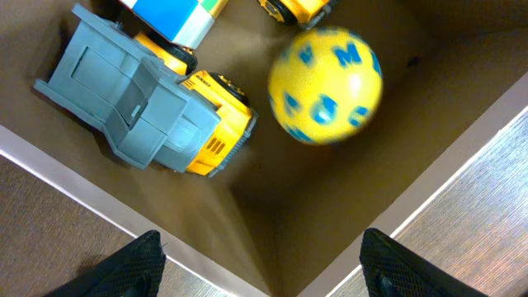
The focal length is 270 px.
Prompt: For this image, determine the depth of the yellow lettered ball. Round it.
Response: 13 cm

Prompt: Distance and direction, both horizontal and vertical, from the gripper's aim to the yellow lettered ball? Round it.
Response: right 3 cm, up 4 cm

